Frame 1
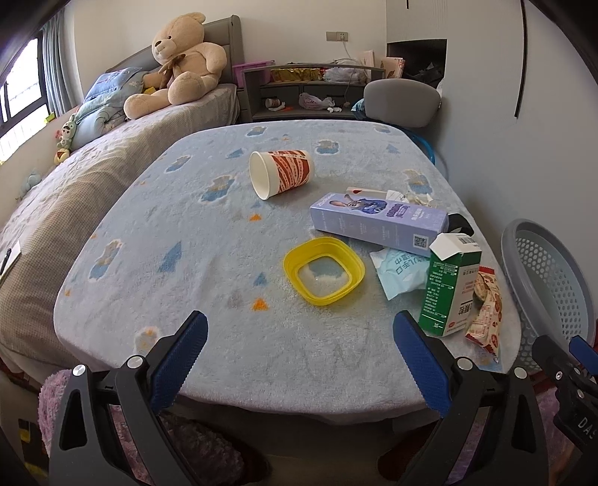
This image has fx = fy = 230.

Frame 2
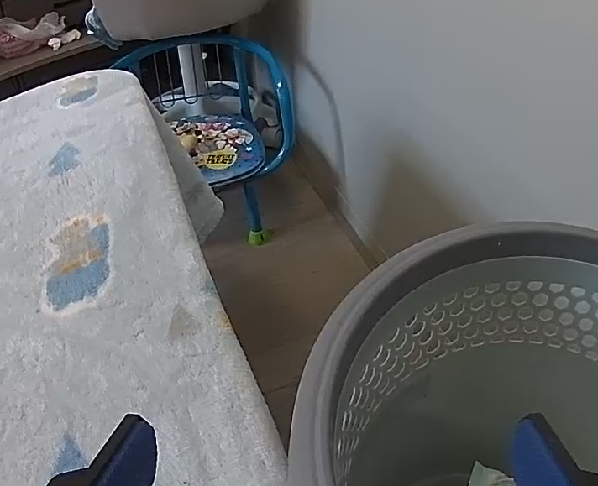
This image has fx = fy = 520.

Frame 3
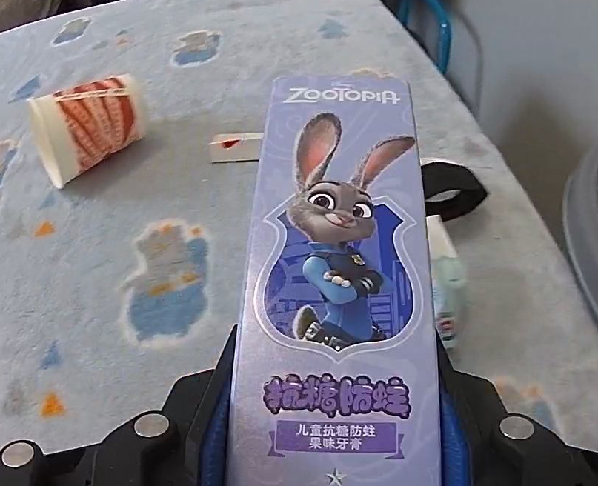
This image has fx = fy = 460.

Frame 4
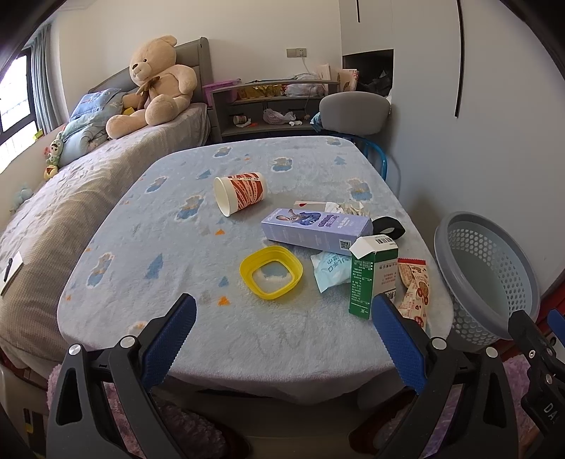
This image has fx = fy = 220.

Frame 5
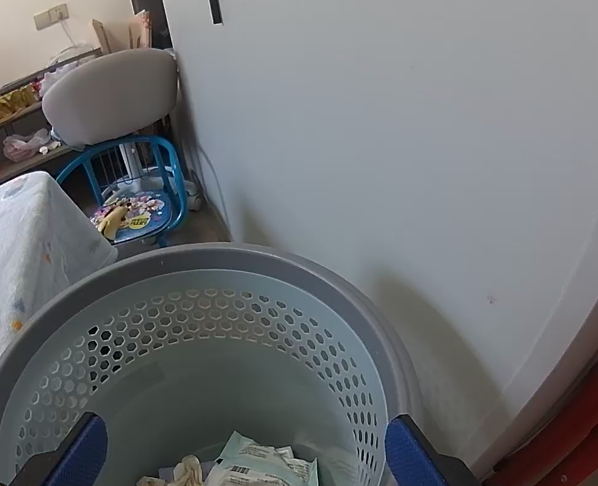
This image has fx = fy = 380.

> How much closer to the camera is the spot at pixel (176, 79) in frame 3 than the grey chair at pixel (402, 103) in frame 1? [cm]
33.6 cm
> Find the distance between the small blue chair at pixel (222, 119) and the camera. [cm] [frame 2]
approximately 99.8 cm
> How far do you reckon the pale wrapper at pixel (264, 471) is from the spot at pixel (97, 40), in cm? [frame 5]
approximately 162.1 cm
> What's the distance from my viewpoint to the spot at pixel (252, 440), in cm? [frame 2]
approximately 21.4 cm
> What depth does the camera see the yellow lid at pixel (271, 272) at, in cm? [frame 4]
approximately 28.6 cm
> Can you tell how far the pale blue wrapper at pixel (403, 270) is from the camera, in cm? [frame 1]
approximately 19.9 cm
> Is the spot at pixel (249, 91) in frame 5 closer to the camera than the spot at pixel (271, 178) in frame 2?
yep
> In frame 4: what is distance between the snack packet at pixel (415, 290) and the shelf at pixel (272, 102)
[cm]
approximately 163.5 cm
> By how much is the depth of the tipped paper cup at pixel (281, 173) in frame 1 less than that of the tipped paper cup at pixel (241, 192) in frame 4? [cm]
5.5 cm
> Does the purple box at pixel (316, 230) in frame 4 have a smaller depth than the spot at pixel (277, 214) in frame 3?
nope
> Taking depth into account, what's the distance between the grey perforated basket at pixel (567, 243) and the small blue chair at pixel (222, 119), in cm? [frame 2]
approximately 82.7 cm
